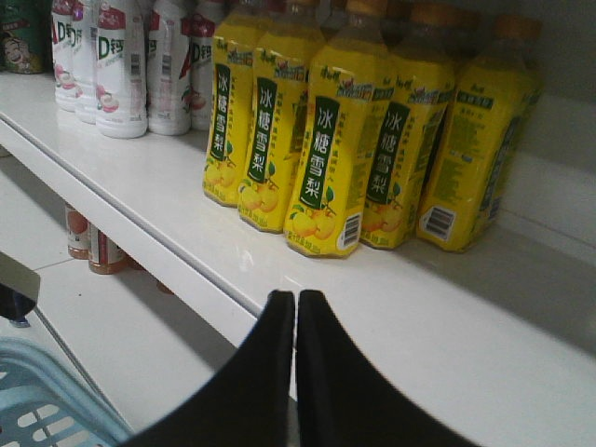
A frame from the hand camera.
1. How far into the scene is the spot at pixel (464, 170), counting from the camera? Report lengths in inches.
16.9
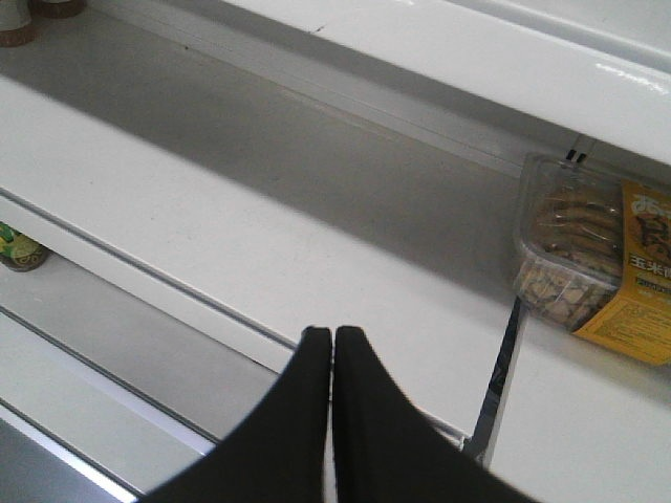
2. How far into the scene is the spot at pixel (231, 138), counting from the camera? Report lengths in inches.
24.2
